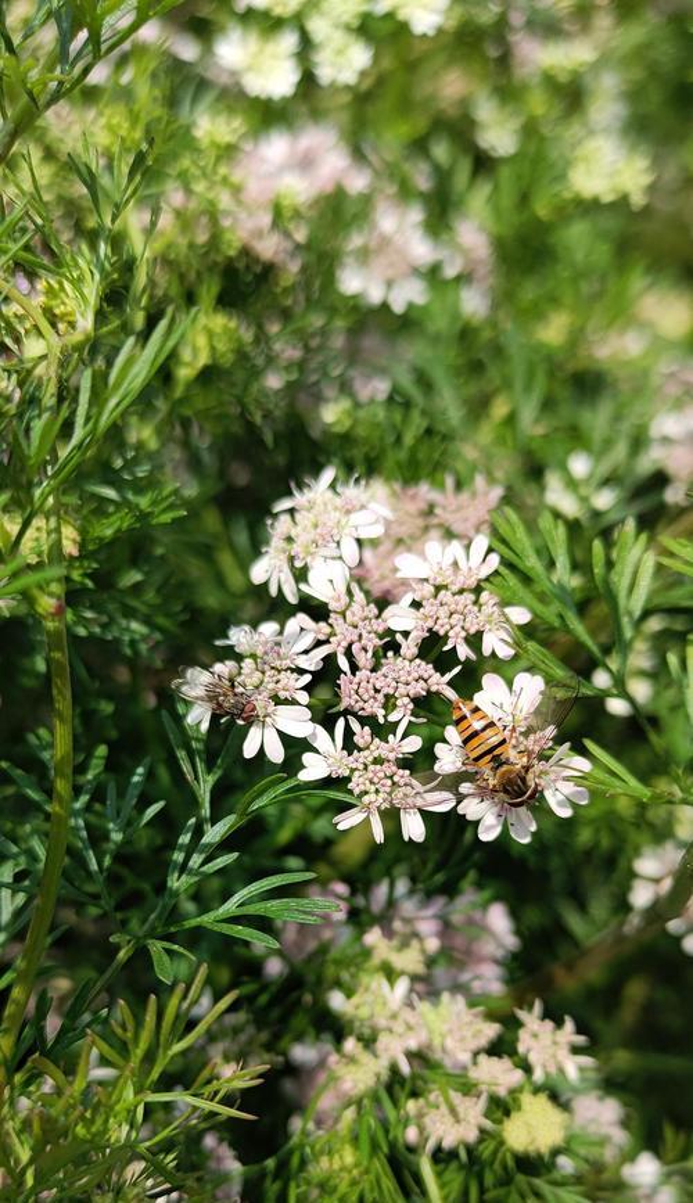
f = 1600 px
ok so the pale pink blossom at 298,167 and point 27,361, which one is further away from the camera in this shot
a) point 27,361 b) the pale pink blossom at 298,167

b

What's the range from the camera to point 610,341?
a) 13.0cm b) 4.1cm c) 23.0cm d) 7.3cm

c

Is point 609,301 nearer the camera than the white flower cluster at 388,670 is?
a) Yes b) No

b

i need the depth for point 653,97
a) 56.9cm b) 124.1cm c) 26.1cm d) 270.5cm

c

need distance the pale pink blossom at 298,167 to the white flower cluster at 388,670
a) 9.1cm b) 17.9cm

a

